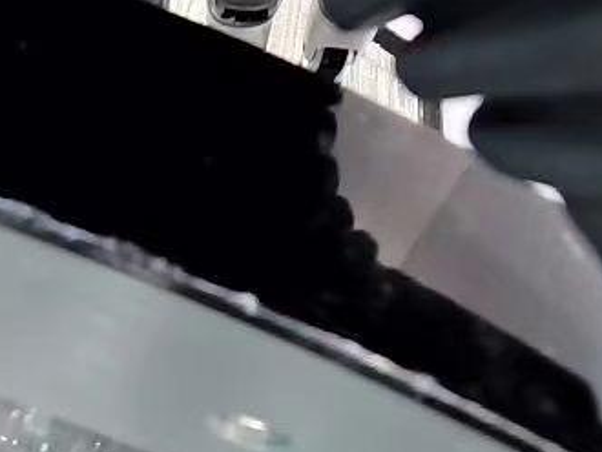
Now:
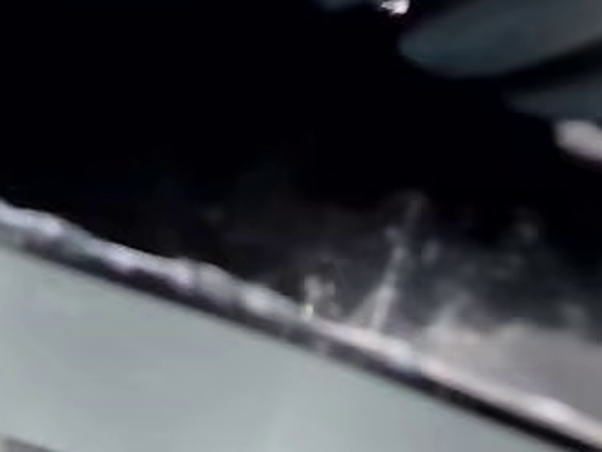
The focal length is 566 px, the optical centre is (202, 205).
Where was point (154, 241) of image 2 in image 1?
moved
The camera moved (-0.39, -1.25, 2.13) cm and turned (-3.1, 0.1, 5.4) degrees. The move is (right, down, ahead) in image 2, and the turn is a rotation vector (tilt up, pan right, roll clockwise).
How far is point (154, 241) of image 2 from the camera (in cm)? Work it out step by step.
Match in image 1: it moved, so can't triangulate
Depth ≈ 6.0 cm
